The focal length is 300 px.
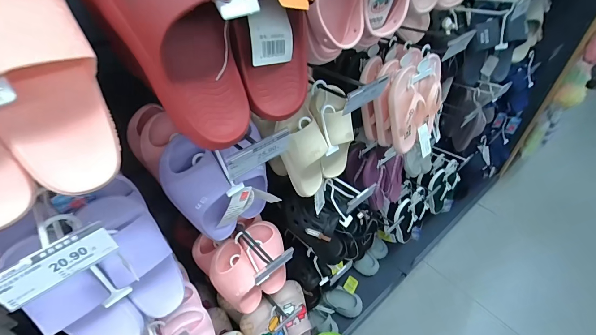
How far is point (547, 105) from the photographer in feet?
4.97

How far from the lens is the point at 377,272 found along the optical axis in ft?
4.90

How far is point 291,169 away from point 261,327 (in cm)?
57.5

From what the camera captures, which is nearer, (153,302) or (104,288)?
(104,288)

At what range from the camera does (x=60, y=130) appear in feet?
0.93

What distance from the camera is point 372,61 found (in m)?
0.77

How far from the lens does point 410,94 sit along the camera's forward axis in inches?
28.62

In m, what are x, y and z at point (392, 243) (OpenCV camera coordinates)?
(0.481, 0.387, 1.525)

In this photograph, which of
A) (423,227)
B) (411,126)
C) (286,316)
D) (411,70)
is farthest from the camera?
(423,227)

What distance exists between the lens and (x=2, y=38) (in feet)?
0.71

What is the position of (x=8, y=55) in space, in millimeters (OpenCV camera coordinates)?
(-212, -82, 221)

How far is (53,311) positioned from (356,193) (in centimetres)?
61.4

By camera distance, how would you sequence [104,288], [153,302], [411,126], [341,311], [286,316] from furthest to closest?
[341,311]
[286,316]
[411,126]
[153,302]
[104,288]

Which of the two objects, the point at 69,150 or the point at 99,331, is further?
the point at 99,331

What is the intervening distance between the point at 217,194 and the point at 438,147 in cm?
123.1

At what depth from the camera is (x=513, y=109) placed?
4.875 ft

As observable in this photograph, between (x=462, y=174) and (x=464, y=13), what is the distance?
0.99m

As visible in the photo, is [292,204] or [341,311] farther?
[341,311]

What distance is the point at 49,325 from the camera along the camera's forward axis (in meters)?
0.42

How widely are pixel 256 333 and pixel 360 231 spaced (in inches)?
18.12

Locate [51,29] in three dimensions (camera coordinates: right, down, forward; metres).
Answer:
(-0.194, -0.108, 0.237)

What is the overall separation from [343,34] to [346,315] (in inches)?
48.01

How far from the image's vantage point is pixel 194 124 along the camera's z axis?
13.09 inches
